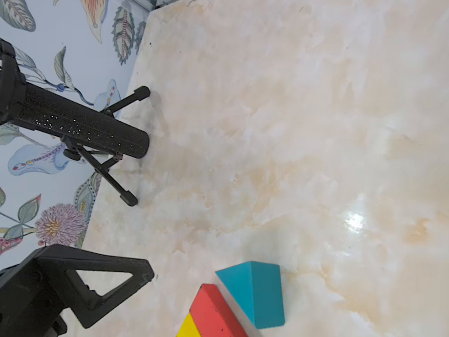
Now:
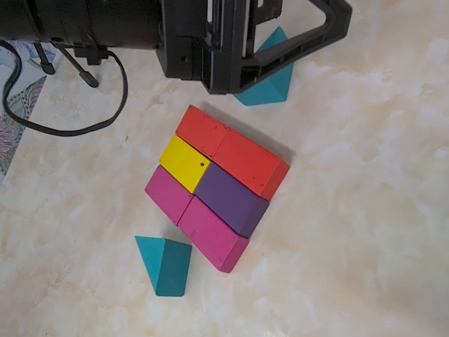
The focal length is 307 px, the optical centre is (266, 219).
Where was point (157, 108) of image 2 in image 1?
[180, 255]
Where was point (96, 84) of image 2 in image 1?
[134, 203]
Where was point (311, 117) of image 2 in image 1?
out of view
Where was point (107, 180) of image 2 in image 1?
[142, 318]
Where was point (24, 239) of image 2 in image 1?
out of view
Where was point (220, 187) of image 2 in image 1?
out of view
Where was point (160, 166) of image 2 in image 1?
out of view
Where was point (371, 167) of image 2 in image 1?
out of view
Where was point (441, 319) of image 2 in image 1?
out of view
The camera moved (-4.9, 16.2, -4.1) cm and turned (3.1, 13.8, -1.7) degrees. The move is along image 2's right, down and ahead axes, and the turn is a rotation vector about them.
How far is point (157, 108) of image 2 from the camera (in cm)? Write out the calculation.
Match in image 1: (180, 255)
Lens distortion: small, but non-square pixels can throw off triangulation
Depth by eye ≈ 33.4 cm
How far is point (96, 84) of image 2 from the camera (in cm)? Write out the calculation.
Match in image 1: (134, 203)
Lens distortion: small, but non-square pixels can throw off triangulation
Depth by eye ≈ 41.3 cm
